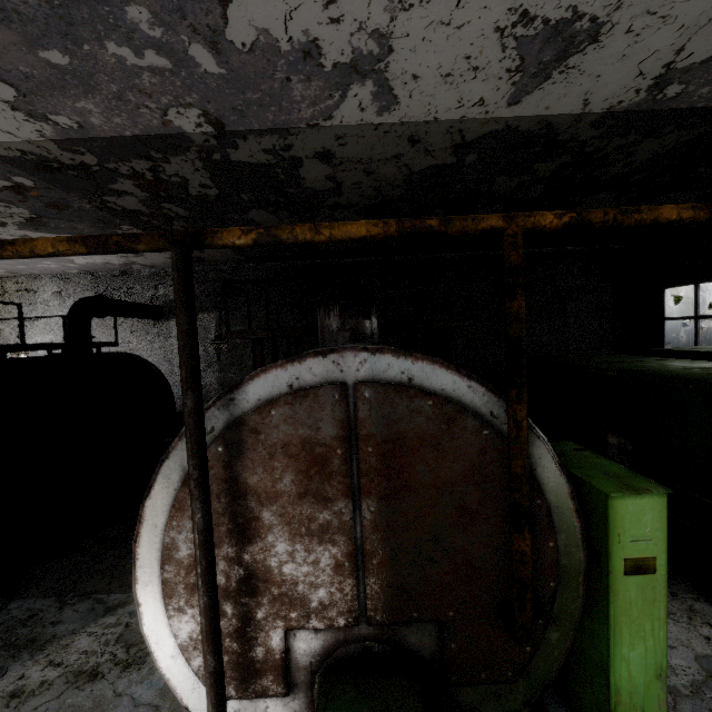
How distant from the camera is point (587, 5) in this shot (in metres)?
3.46

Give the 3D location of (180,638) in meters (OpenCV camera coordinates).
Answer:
(-1.39, 2.23, 2.82)

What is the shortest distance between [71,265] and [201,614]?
14.9 m

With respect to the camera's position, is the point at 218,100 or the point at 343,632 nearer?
the point at 343,632

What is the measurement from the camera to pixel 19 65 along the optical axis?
3.82 m

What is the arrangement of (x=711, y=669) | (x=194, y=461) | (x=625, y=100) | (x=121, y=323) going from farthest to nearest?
(x=121, y=323) > (x=625, y=100) > (x=711, y=669) > (x=194, y=461)

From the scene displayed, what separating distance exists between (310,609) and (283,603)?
0.74 ft

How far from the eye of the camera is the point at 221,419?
2.77 meters

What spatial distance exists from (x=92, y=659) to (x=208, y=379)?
1071 centimetres

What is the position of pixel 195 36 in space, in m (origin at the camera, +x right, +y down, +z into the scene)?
(-1.61, -3.21, 3.57)

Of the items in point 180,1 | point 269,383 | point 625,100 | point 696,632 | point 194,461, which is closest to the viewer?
point 194,461

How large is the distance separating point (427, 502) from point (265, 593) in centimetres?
147

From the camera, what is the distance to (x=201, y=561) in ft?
7.50

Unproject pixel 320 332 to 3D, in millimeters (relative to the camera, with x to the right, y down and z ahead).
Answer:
(-391, -267, 3969)

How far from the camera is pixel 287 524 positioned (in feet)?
9.11

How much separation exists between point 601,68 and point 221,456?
6073 millimetres

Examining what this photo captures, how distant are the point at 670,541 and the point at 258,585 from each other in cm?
634

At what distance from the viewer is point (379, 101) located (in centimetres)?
473

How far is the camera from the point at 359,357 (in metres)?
2.75

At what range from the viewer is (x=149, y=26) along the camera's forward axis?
11.3ft

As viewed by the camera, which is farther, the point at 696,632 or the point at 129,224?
the point at 129,224

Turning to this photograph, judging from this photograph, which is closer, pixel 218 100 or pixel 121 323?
pixel 218 100

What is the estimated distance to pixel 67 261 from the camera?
1233cm
